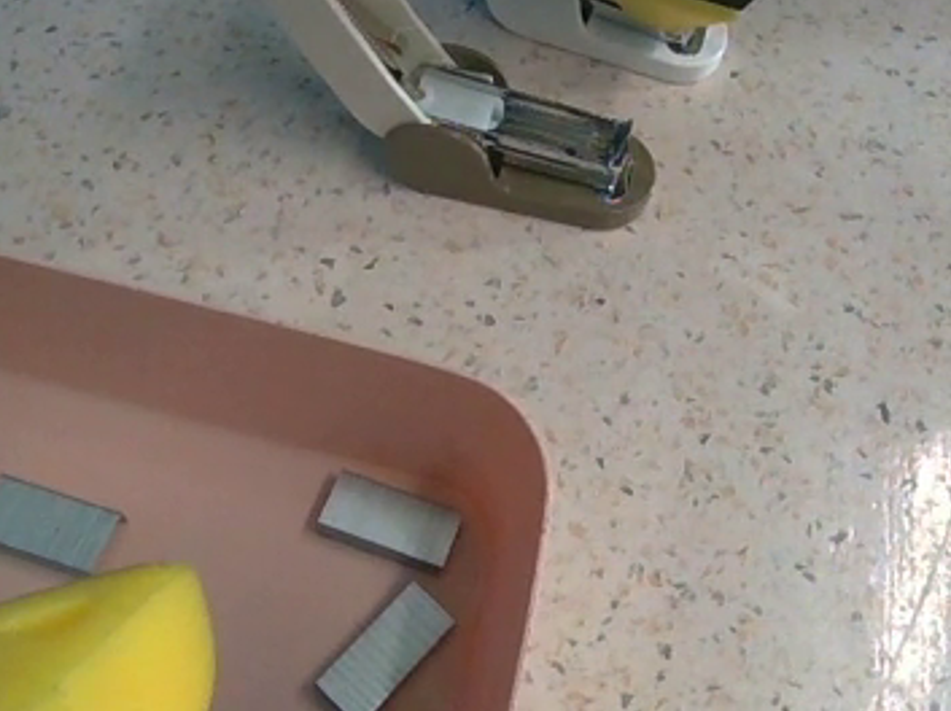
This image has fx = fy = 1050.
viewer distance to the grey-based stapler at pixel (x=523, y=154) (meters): 0.250
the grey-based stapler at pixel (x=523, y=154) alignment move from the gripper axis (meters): left 0.020, then down 0.022
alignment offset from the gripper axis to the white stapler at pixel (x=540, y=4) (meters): left 0.019, then up 0.003
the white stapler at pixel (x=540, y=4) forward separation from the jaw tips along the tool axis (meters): 0.212
